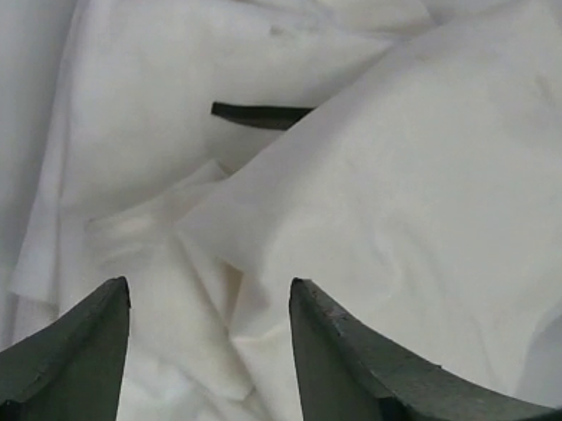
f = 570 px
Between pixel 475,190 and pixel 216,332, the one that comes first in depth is pixel 216,332.
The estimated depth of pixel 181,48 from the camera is twenty-three centimetres.
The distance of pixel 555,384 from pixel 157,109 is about thirty-five centimetres.
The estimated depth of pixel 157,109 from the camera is twenty-four centimetres.
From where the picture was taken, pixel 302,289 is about fourteen centimetres away.
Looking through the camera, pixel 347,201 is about twenty-two centimetres away.
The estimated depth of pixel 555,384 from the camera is forty-two centimetres.
